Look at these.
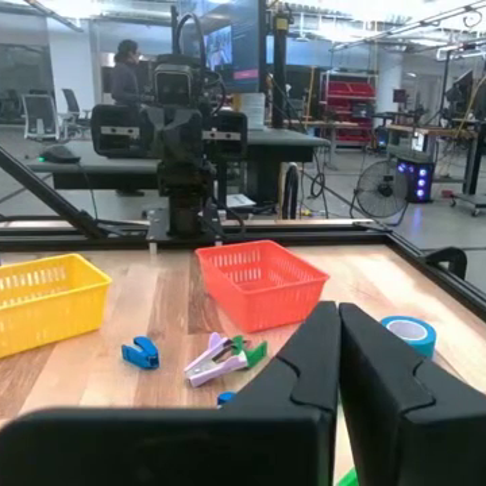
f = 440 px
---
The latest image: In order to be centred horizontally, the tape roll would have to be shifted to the left.
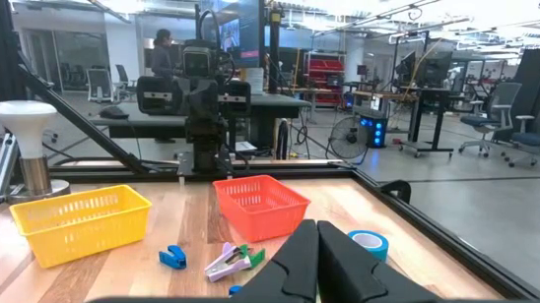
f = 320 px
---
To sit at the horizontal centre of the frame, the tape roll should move left.
